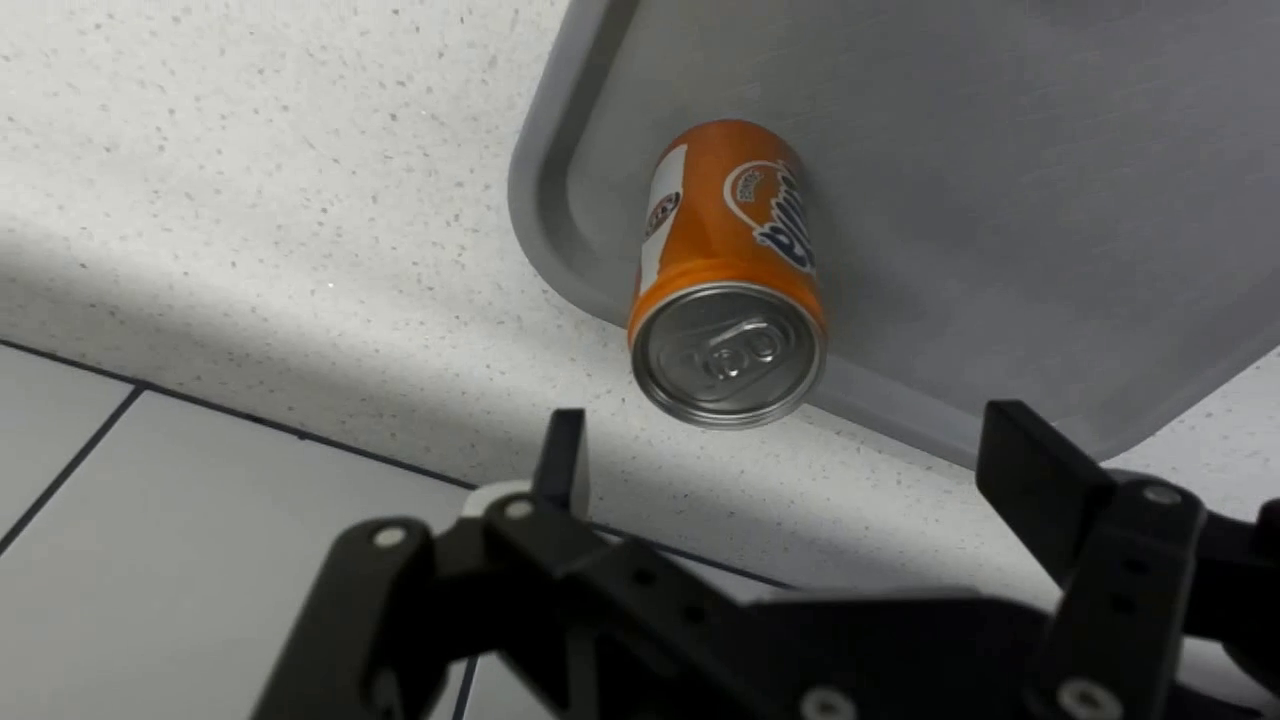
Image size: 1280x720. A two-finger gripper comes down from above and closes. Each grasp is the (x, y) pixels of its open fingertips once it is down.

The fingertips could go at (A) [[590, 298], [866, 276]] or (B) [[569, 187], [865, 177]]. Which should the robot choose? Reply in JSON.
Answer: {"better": "A", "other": "slips"}

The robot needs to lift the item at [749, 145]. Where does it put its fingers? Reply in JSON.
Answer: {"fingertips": [[601, 300], [854, 295]]}

